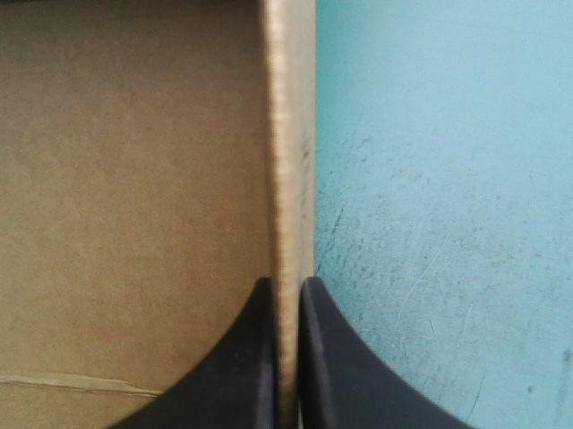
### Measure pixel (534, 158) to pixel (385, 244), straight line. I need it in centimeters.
15.5

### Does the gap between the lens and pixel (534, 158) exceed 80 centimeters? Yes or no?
no

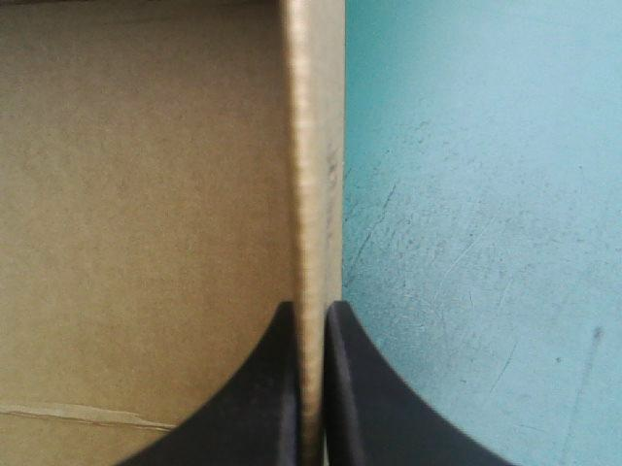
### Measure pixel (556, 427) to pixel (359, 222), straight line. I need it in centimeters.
21.9

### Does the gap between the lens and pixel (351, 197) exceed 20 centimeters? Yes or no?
yes

